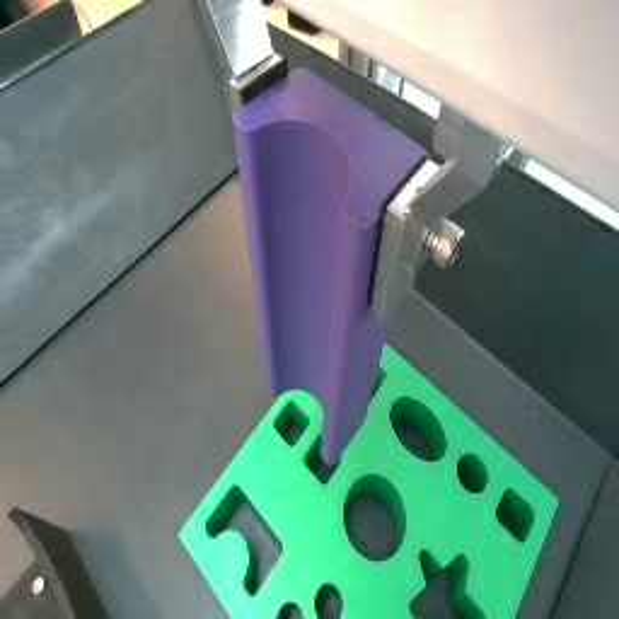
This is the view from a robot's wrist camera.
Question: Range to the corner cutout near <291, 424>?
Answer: 39.0 cm, roughly.

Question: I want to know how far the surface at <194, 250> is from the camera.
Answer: 51.2 cm or so.

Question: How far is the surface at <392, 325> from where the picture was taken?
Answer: It's 44.6 cm away.

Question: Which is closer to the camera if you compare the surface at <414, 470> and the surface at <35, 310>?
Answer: Going with the surface at <414, 470>.

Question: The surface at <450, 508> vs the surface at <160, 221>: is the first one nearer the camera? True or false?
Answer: true

